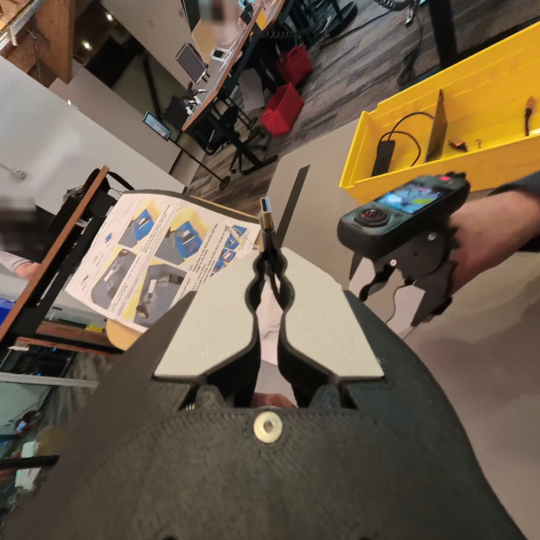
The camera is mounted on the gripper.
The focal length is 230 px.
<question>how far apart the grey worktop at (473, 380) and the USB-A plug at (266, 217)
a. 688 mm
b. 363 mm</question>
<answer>b</answer>
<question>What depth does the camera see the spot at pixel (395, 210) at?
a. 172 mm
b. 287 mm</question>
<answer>a</answer>
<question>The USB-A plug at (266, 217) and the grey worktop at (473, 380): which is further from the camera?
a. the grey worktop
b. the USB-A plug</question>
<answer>a</answer>
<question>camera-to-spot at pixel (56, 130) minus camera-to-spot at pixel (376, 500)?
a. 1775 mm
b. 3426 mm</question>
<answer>b</answer>
